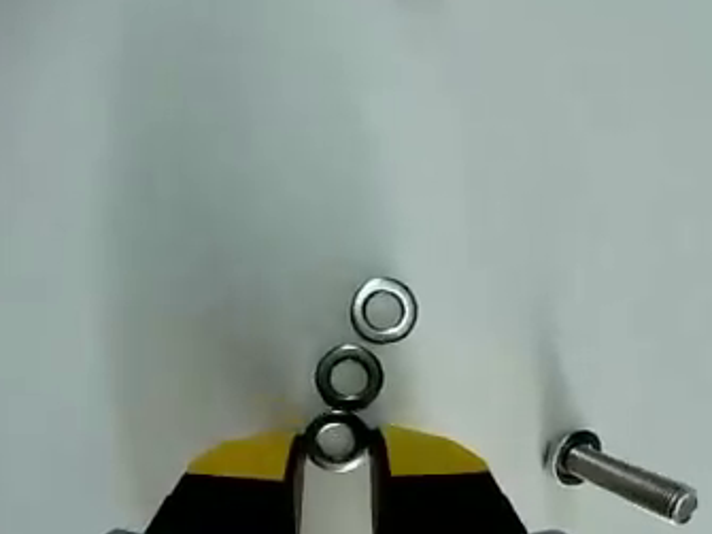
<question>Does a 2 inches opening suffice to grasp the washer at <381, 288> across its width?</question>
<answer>Yes.</answer>
